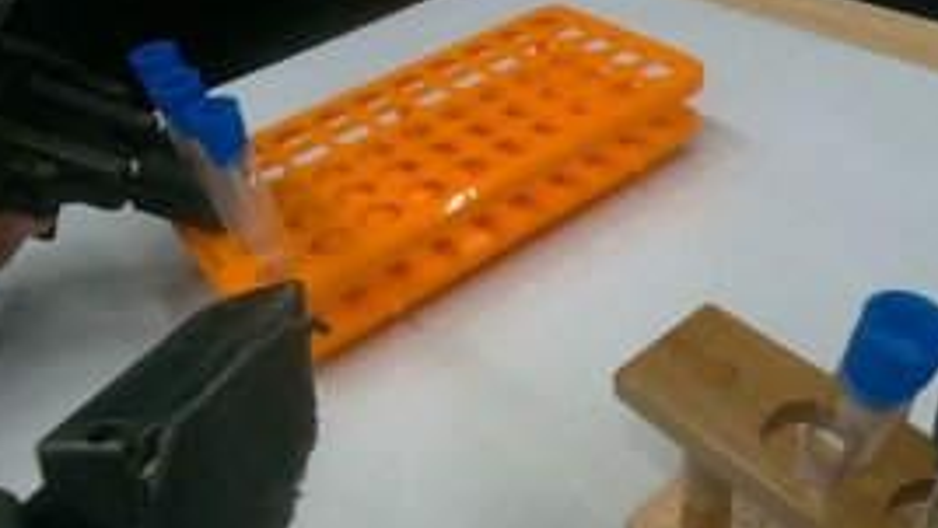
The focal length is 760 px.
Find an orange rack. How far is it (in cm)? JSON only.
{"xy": [442, 159], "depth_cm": 34.5}
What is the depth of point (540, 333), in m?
0.316
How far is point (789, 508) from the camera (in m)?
0.155
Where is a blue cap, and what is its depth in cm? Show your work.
Pixel: (897, 351)
Edge pixels: (869, 403), (920, 299)
Size in the image = √((920 - 869)² + (403 - 299)²) = 116 px
True size ≈ 2.1 cm
Distance from the camera = focal length × true size / size in the image = 760 × 2.1 / 116 = 13.8 cm
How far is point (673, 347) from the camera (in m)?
0.188
